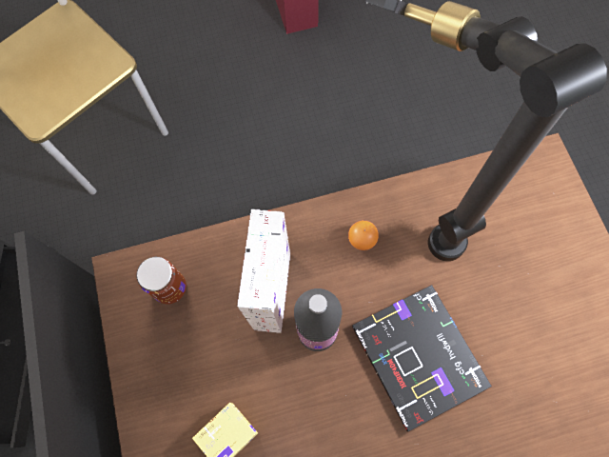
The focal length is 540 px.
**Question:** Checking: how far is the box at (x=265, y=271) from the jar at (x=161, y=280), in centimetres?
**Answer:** 27cm.

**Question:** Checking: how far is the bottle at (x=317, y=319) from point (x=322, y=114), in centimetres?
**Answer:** 149cm.

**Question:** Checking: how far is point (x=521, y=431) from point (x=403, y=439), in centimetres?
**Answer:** 25cm.

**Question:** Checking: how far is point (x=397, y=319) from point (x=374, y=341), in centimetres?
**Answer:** 7cm.

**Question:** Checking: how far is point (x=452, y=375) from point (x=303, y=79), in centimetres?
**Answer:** 156cm.

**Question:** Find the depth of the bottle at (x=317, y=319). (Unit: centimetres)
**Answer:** 93cm.

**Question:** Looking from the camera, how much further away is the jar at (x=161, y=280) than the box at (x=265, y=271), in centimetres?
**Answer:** 15cm.

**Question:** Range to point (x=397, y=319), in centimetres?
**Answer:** 118cm.

